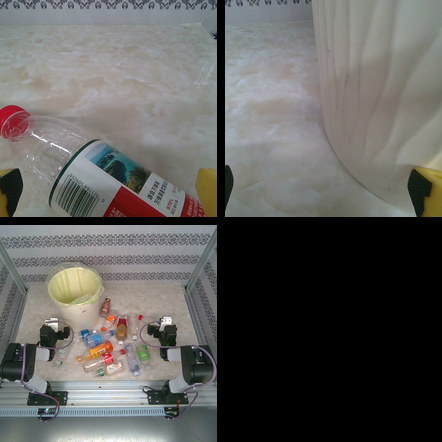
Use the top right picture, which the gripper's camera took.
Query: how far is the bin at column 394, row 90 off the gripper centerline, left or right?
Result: It comes to 3.0 centimetres to the right.
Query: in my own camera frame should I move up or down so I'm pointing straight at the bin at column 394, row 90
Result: Up in the wrist-cam view.
